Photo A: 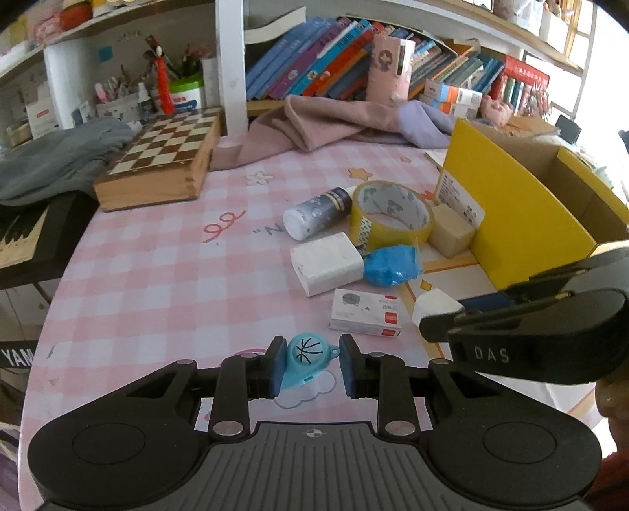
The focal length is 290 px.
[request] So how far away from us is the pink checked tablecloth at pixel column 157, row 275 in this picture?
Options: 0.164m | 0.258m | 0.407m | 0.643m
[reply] 0.258m
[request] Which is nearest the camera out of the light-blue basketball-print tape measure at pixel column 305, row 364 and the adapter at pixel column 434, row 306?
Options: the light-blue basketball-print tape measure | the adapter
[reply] the light-blue basketball-print tape measure
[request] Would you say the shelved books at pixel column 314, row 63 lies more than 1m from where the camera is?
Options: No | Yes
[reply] No
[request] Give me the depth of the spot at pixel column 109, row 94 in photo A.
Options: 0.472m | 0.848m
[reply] 0.472m
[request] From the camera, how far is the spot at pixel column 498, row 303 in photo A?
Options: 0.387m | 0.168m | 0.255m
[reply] 0.168m
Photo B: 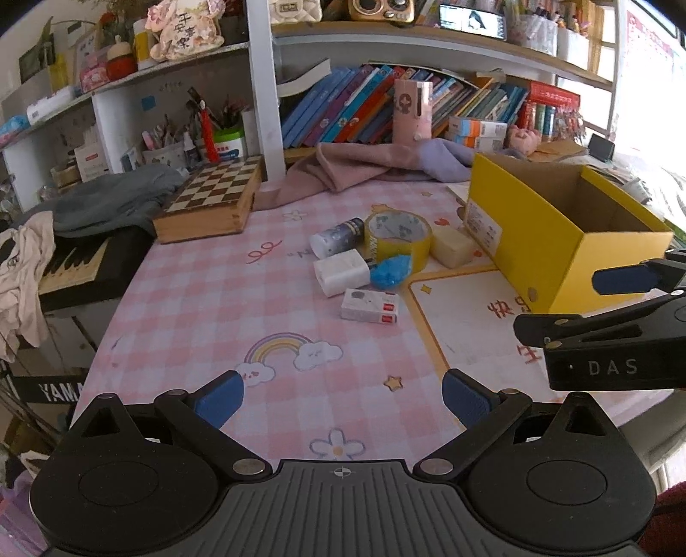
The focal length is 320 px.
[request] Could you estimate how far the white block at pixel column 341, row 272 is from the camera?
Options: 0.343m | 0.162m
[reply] 0.343m
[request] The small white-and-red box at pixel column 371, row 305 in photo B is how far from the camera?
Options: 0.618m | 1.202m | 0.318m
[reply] 0.318m
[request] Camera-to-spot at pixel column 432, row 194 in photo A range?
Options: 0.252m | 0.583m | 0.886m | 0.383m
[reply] 0.383m
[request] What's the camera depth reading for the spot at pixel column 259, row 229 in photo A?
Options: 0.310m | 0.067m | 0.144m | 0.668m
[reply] 0.310m
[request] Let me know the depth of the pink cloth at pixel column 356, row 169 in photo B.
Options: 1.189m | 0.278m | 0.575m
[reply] 0.575m
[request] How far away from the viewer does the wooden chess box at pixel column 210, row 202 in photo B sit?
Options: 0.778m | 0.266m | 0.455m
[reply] 0.455m
